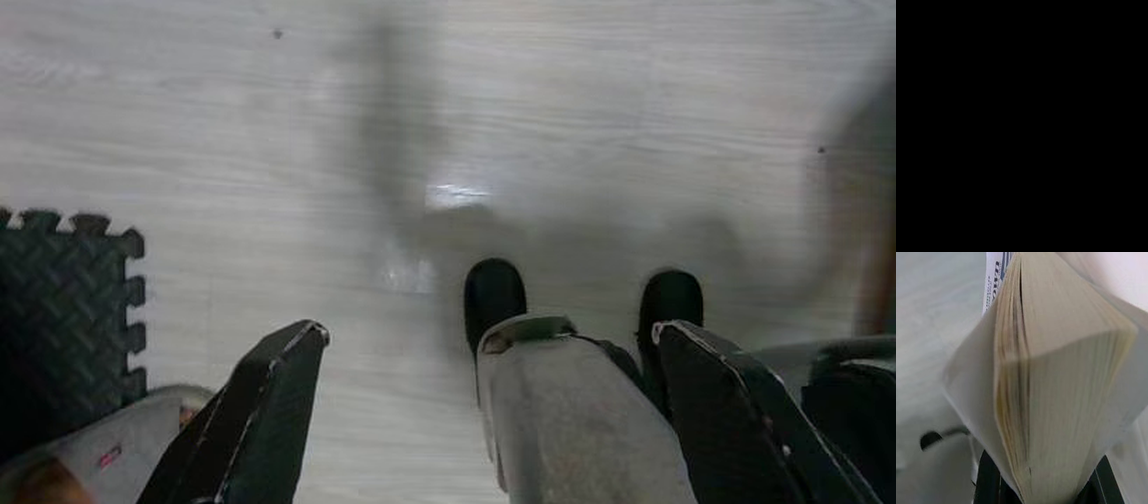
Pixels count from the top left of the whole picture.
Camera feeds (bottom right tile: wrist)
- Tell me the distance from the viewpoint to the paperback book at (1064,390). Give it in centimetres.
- 5.8 centimetres
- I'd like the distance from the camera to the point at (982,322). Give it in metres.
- 0.074 metres
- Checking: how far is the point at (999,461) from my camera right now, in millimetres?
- 63 millimetres
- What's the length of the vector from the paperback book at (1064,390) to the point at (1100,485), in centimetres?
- 2.9 centimetres
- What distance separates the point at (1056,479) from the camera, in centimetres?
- 6.2 centimetres
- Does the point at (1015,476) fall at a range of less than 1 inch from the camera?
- nope
